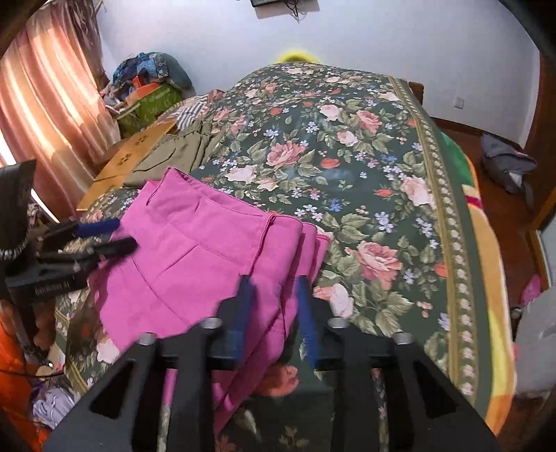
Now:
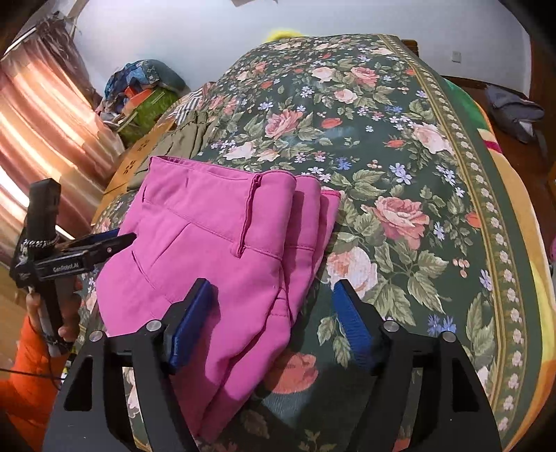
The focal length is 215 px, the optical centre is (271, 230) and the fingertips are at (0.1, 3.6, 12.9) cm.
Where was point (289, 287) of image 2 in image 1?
[285, 311]
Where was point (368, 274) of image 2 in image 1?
[345, 306]
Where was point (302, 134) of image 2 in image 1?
[302, 169]
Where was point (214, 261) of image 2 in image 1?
[220, 284]
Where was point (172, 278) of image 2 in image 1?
[177, 292]
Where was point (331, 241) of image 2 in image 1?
[318, 277]
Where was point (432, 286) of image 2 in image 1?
[396, 321]
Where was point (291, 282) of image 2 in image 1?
[287, 307]
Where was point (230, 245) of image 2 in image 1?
[238, 269]
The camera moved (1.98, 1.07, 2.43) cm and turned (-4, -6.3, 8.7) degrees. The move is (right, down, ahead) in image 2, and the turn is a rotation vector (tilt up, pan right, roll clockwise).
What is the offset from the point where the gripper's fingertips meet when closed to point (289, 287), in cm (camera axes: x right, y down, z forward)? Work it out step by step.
In image 1: (285, 311)
Lens distortion: small
Corrected for the turn = (285, 311) rotated by (4, 6.3, -8.7) degrees = (319, 291)
Shift in x = 319 − 289 = 30 px
Pixels from centre = 319 − 271 = 48 px
Depth = (focal length × move right − pixels from centre × move ahead) / shift = (215 × 1.98 − 48 × 2.43) / 30 = (425.7 − 116.64) / 30 = 309.06 / 30 = 10.3 cm
Right of the camera = (x − centre x) × depth / focal length = (289 − 271) × 10.3 / 215 = 0.9 cm
Down from the camera = (y − centre y) × depth / focal length = (287 − 230) × 10.3 / 215 = 2.7 cm
From the fingertips = (right, down, depth) − fingertips = (0.9, 2.7, 10.3) − (0.1, 3.6, 12.9) = (0.8, -0.9, -2.6) cm
Between the fingers? maybe
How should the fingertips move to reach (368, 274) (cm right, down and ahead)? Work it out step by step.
In image 1: (345, 306)
Lens distortion: too large to triangulate
Estimated depth ≈ 12.3 cm
Right of the camera ≈ 6.1 cm
Down from the camera ≈ 2.7 cm
From the fingertips = (right, down, depth) − fingertips = (6.1, 2.7, 12.3) − (0.1, 3.6, 12.9) = (6.0, -0.9, -0.6) cm
Between the fingers? no
